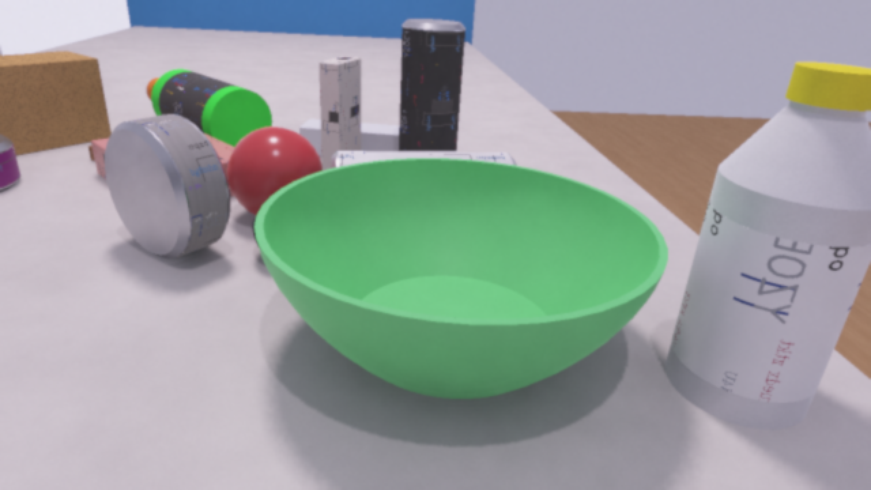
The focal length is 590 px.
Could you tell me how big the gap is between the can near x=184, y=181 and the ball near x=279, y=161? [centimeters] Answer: 2.9cm.
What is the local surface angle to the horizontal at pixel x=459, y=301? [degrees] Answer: 0°.
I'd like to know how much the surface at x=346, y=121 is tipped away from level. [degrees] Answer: 90°.
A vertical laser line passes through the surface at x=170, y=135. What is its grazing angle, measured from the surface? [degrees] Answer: 62°.
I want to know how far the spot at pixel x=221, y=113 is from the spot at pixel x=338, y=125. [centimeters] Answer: 11.4cm.
